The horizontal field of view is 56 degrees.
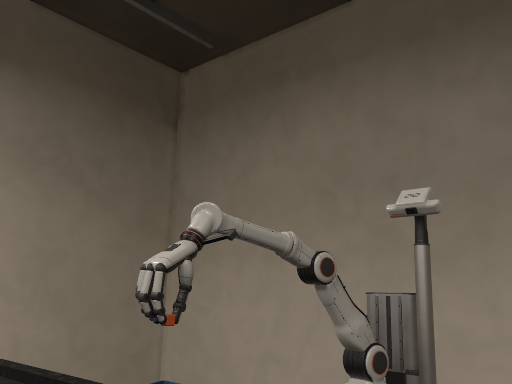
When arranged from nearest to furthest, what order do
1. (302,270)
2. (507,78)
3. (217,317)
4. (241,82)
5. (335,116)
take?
(302,270) → (507,78) → (335,116) → (217,317) → (241,82)

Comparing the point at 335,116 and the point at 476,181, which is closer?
the point at 476,181

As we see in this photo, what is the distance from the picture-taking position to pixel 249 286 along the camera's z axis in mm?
5707

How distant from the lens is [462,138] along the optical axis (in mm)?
4376

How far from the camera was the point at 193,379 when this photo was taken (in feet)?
19.760

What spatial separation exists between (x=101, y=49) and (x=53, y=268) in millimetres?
2901

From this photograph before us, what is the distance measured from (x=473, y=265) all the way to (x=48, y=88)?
4985mm

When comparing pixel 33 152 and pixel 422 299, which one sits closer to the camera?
pixel 422 299

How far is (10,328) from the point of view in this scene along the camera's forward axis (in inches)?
200.15

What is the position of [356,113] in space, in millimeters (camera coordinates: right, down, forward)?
(1081, -844, 5175)

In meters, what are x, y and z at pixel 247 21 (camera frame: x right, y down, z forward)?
(-0.106, -2.120, 5.983)

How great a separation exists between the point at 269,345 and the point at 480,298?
232.9 centimetres

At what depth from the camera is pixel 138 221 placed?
6475 millimetres

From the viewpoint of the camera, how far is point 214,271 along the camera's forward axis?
6136 millimetres

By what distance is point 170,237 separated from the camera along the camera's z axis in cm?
683.8

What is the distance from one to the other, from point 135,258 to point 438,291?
3840 mm

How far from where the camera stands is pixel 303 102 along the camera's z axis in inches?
224.05

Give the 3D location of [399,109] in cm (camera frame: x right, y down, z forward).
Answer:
(144.6, -83.1, 484.8)

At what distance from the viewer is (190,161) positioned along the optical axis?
22.515 feet

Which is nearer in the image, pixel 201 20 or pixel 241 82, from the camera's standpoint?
pixel 201 20

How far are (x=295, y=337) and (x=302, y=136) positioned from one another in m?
2.254

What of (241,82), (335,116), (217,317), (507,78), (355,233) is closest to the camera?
(507,78)

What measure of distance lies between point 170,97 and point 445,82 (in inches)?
159.20
